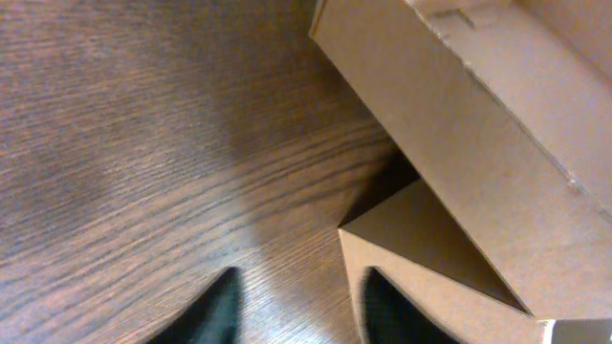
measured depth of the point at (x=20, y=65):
8.9 centimeters.
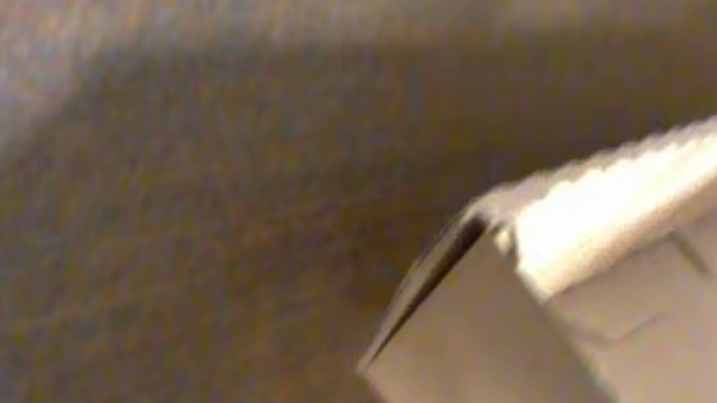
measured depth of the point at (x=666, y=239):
20.1 centimeters.
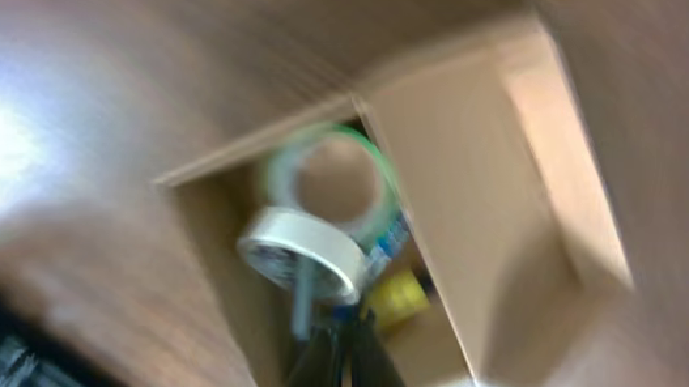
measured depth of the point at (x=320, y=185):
34.8 centimeters.
